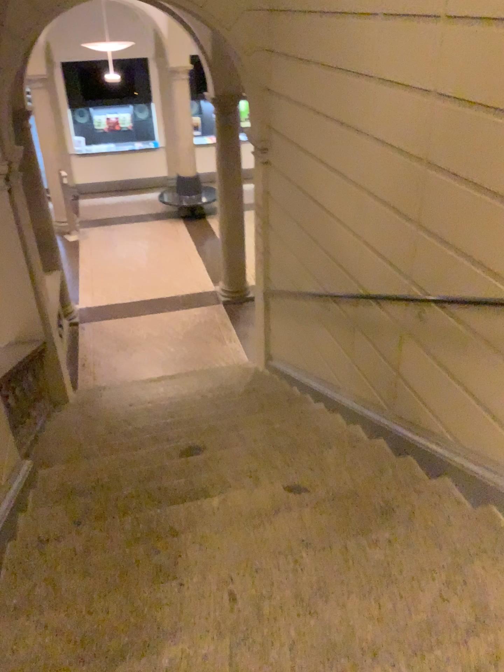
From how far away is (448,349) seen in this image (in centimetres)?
272

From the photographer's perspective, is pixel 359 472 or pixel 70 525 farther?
pixel 359 472

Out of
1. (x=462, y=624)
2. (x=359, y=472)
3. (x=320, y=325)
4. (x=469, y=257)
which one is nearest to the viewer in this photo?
(x=462, y=624)

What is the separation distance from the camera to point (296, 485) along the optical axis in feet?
9.84

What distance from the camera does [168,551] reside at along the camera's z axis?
2477 millimetres

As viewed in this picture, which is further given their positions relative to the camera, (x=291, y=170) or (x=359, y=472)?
(x=291, y=170)

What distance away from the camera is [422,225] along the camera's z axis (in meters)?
2.77

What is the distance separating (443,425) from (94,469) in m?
2.18

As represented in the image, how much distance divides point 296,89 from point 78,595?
3.56 m

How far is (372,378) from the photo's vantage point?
3654mm

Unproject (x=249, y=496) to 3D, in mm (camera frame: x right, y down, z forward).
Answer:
(-8, 877, 2941)

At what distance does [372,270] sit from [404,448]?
1.07m

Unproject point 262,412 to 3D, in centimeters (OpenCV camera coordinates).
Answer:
(9, 68, 456)

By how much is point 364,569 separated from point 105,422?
3.05 metres

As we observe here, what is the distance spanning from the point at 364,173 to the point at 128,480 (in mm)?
2298

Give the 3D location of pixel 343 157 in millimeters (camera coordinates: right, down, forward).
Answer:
(581, -1070, 3510)

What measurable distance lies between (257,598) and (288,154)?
3.49 metres

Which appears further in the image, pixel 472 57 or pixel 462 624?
pixel 472 57

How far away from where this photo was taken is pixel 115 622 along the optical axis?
2.03 meters

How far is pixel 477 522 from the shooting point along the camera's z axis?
246cm

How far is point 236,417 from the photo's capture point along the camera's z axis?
14.7 ft

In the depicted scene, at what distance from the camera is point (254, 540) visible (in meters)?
2.47

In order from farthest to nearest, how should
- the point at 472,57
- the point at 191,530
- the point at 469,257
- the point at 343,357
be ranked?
the point at 343,357
the point at 191,530
the point at 469,257
the point at 472,57
